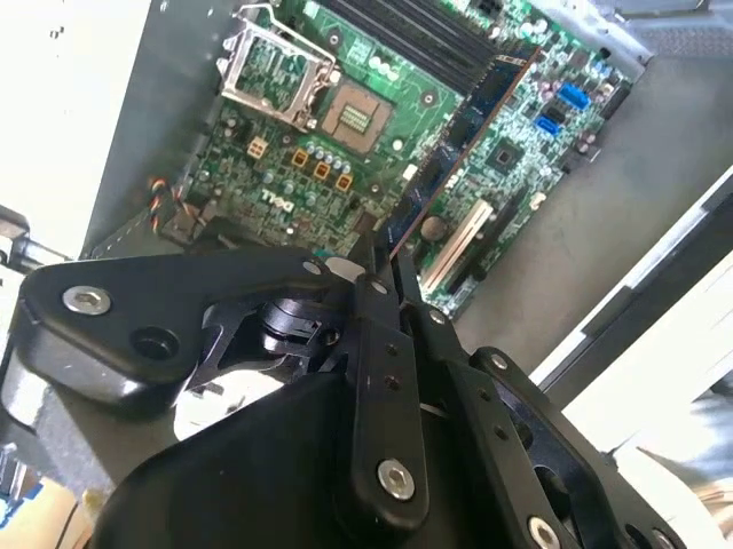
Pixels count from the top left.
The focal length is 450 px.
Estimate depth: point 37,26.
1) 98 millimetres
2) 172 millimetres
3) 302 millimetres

2) 172 millimetres

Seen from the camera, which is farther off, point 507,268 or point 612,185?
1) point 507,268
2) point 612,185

1) point 507,268

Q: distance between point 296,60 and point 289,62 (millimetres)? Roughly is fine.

5 millimetres

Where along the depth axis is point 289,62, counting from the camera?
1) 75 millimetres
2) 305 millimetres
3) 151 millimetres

2) 305 millimetres

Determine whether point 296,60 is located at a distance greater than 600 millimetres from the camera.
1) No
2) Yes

1) No

